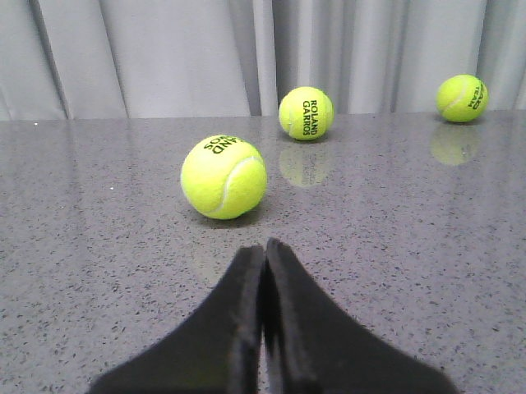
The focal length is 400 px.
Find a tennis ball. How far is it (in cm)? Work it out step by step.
Position in the image: (223, 171)
Edge pixels: (180, 177), (266, 177)
Apparent size = 266 - 180 = 86 px
True size ~ 6.8 cm
Distance from the camera = focal length * true size / apparent size = 400 * 6.8 / 86 = 31.6 cm
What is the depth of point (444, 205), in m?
0.344
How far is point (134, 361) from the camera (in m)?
0.062
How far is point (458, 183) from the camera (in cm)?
38.5
